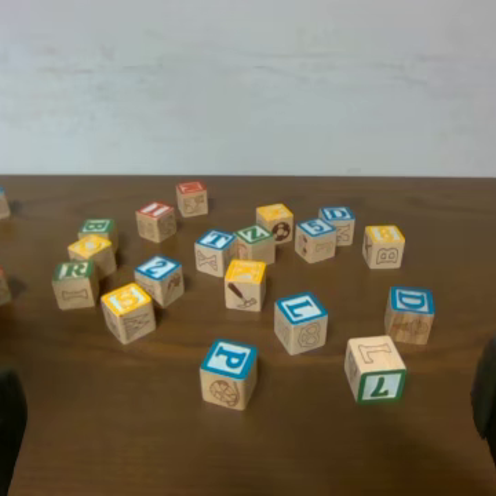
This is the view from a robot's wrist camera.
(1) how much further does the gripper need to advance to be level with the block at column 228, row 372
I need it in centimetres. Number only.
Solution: 15.0
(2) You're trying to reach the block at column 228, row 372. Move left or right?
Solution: left
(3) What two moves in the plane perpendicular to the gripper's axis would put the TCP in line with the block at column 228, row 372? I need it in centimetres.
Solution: left 1.3, down 11.7
